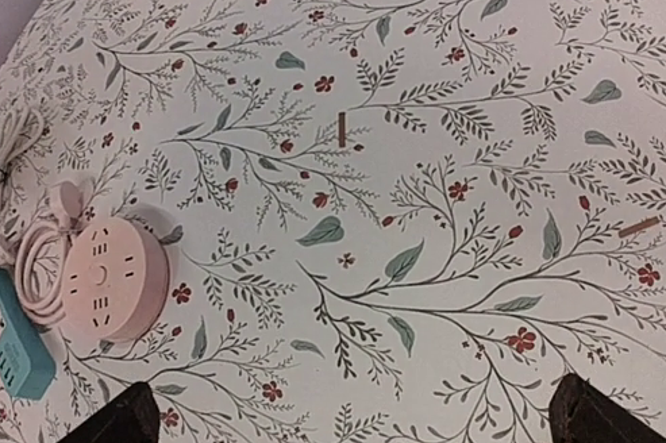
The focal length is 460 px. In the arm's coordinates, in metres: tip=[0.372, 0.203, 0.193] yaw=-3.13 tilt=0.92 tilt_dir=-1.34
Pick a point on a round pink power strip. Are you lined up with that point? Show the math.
Round pink power strip: pixel (118, 268)
Going straight down, the gripper lands at: (442, 391)
Gap right in the picture ≈ -0.232 m
Gap up in the picture ≈ 0.086 m
Picture right, in the arm's axes = (cos(yaw), sin(yaw)) = (cos(-3.13), sin(-3.13)) = (-1.000, -0.012)
Picture up, in the arm's axes = (-sin(yaw), cos(yaw)) = (0.012, -1.000)
Move = gap right · picture right + gap up · picture up = -0.232 · (-1.000, -0.012) + 0.086 · (0.012, -1.000) = (0.233, -0.083) m
Target = tip + move = (0.372, 0.203) + (0.233, -0.083) = (0.605, 0.120) m
Length of the move = √(0.233² + (-0.083)²) = 0.247 m
Lined up (within 0.02 m)? 0.247 ≥ 0.02, so no
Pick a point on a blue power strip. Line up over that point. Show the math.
Blue power strip: pixel (20, 358)
Going straight down, the gripper lands at: (442, 391)
Gap right in the picture ≈ -0.351 m
Gap up in the picture ≈ 0.004 m
Picture right, in the arm's axes = (cos(yaw), sin(yaw)) = (cos(-3.13), sin(-3.13)) = (-1.000, -0.012)
Picture up, in the arm's axes = (-sin(yaw), cos(yaw)) = (0.012, -1.000)
Move = gap right · picture right + gap up · picture up = -0.351 · (-1.000, -0.012) + 0.004 · (0.012, -1.000) = (0.351, 0.000) m
Target = tip + move = (0.372, 0.203) + (0.351, 0.000) = (0.723, 0.203) m
Length of the move = √(0.351² + 0.000²) = 0.351 m
Already lined up (within 0.02 m)? 0.351 ≥ 0.02, so no
